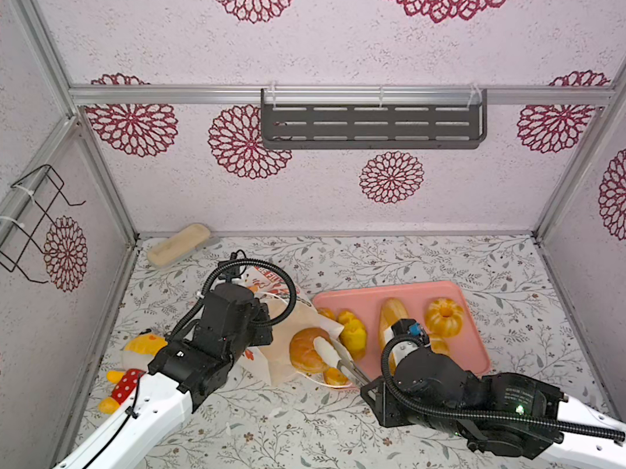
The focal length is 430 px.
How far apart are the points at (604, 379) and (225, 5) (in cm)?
114.6
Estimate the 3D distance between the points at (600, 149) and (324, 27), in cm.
71.0
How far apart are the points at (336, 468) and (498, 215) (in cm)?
84.1
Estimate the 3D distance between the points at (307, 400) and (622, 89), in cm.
94.6
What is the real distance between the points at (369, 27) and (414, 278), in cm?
59.9
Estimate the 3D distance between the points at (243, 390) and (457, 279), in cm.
61.5
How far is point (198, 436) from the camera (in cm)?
87.8
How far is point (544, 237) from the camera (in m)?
1.272
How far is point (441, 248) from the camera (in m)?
1.210
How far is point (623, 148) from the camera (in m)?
0.955
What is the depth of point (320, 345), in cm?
81.0
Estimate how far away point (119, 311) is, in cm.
108.4
